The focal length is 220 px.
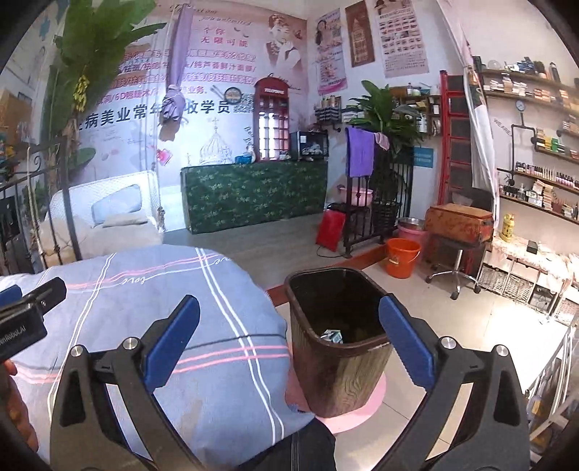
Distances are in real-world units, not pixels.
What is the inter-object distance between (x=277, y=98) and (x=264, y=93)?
0.221m

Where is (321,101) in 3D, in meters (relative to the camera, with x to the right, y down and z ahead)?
(0.437, -1.922, 2.796)

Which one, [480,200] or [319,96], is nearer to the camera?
[480,200]

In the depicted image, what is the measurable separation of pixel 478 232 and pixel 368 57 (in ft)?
7.970

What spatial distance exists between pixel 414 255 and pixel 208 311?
1627 millimetres

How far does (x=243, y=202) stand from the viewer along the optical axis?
2.490 meters

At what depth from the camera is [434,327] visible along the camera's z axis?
104.5cm

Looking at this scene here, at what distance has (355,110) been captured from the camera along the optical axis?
7.447ft

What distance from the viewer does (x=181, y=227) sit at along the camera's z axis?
8.387 ft

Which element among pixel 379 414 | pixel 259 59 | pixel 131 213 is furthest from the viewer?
pixel 259 59

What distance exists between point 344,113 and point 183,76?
2098 millimetres

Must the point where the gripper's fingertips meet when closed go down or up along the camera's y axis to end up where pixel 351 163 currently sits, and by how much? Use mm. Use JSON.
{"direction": "up", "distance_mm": 533}

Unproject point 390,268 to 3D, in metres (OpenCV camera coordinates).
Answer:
(0.798, 0.267, 1.670)

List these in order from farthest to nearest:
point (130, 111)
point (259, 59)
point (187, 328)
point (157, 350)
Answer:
point (259, 59)
point (130, 111)
point (187, 328)
point (157, 350)

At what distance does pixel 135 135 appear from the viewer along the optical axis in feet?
6.341

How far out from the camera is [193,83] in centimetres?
211.5

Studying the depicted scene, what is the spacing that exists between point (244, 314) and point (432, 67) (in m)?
2.639

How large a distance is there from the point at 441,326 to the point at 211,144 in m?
2.941

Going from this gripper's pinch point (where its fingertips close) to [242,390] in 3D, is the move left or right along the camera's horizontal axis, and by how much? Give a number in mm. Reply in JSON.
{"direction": "left", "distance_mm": 60}

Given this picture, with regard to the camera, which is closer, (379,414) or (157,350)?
(157,350)

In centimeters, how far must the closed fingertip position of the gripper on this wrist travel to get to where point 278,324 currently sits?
24.1

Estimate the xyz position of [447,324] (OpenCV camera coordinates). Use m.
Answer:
(0.963, 0.547, 1.047)

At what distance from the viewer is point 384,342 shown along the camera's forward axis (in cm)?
31.8

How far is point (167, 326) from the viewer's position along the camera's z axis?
7.9 cm

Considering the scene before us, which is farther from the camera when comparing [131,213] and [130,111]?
[130,111]

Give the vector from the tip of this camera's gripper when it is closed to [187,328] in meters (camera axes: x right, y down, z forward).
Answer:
(-0.052, 0.009, -0.036)

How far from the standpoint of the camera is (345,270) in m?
0.585
